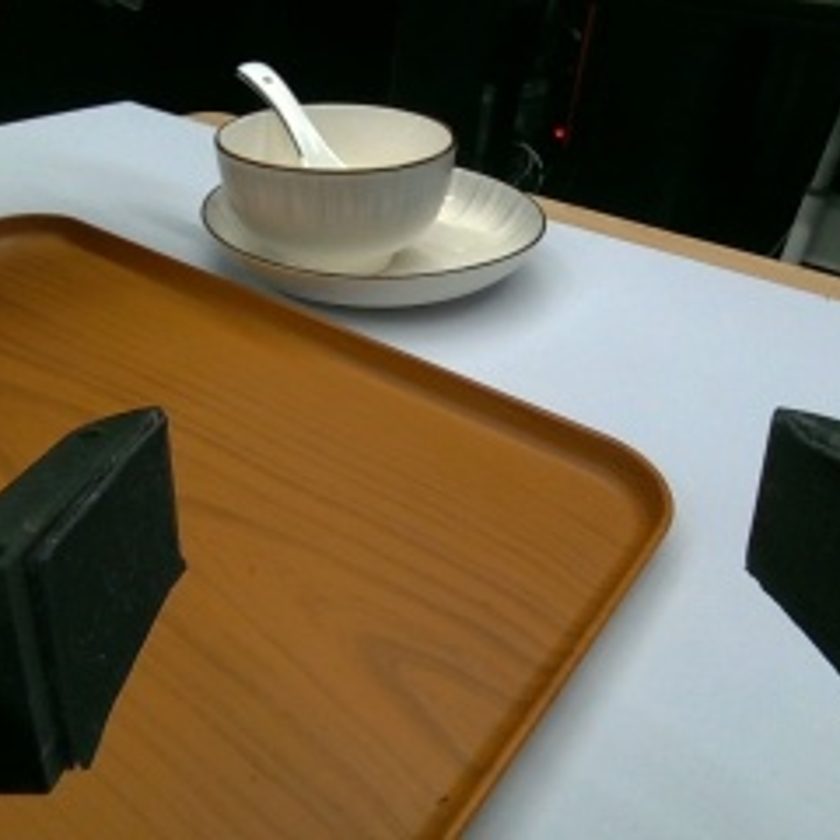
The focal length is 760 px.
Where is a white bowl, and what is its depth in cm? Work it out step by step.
Location: (334, 218)
Edge pixels: (225, 189), (446, 189)
Apparent size = 446 - 225 = 221 px
Actual size: about 10.1 cm
Depth = focal length * actual size / apparent size = 760 * 10.1 / 221 = 34.7 cm
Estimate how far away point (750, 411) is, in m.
0.312
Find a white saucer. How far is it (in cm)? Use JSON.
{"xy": [484, 236], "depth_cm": 42.3}
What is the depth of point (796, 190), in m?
1.558
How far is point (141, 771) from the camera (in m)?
0.172
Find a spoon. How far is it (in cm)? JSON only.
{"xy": [267, 85], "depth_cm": 39.8}
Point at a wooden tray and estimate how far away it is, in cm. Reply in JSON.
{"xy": [421, 530], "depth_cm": 24.0}
